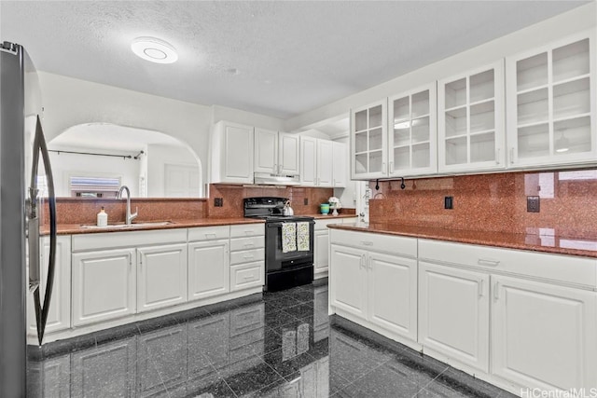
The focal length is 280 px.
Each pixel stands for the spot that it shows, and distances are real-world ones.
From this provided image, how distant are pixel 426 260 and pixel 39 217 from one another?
7.04ft

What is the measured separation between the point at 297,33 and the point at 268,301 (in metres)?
2.64

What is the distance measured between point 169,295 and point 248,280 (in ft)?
2.88

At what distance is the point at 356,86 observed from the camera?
312cm

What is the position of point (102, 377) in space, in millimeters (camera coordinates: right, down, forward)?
(-1259, 1143, 1825)

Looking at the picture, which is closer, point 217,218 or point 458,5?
point 458,5

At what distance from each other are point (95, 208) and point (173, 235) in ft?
3.23

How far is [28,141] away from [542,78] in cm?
272

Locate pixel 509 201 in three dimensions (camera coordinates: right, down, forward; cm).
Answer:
(163, 2, 220)

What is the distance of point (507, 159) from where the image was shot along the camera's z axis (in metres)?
1.98

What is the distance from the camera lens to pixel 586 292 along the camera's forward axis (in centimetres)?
141

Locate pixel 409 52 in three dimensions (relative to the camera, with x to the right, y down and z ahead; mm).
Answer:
(927, -1228, 2387)

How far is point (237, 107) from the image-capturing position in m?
3.87

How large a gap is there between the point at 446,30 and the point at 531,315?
1.95 metres

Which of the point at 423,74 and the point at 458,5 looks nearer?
the point at 458,5

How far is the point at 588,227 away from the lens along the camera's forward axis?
1856 mm

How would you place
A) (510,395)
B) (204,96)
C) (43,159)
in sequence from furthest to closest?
1. (204,96)
2. (510,395)
3. (43,159)

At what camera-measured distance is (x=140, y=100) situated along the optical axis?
3.28 m

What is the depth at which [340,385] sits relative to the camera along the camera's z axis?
1735mm

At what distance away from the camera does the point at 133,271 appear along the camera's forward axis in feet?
8.54

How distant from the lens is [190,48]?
91.4 inches

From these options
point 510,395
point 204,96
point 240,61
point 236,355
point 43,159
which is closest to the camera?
point 43,159
